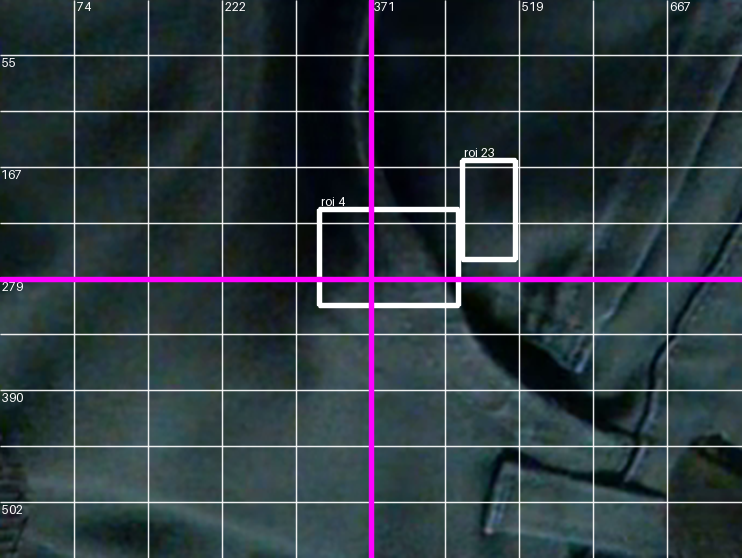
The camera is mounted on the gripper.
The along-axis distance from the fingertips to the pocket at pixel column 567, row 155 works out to 4.8 centimetres.
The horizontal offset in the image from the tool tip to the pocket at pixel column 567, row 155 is 4.0 centimetres to the right.
